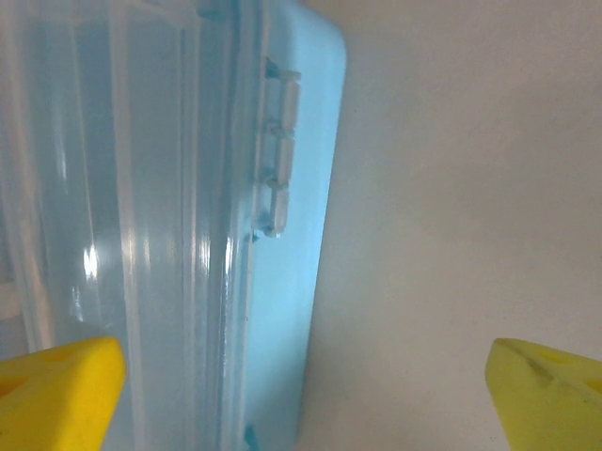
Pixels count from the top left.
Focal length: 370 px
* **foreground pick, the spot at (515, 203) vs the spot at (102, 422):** The spot at (102, 422).
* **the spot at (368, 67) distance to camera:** 15.7 cm.
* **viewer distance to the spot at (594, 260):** 12.8 cm.
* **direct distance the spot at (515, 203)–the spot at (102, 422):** 14.8 cm.
